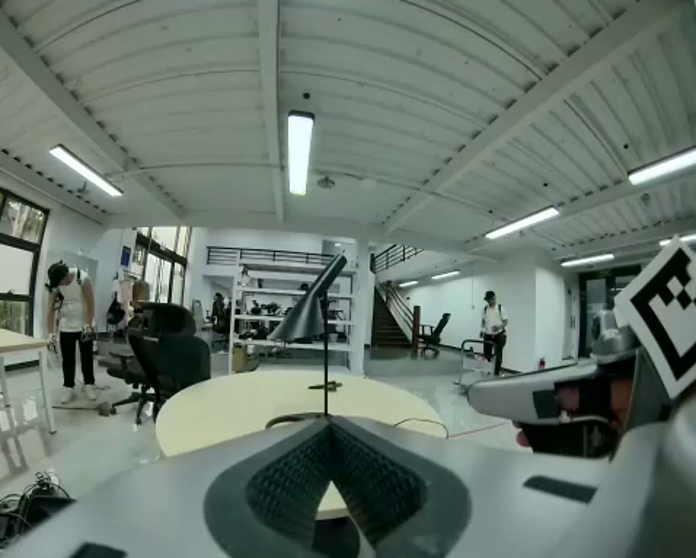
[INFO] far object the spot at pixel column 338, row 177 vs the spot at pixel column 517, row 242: The spot at pixel column 517, row 242.
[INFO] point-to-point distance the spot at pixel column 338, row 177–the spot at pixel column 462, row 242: 3.56 meters.
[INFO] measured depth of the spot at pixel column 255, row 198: 3.38 meters.
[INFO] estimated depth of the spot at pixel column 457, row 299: 6.11 meters.
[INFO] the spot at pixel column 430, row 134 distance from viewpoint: 2.08 meters.
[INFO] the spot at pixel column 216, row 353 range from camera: 3.42 meters.
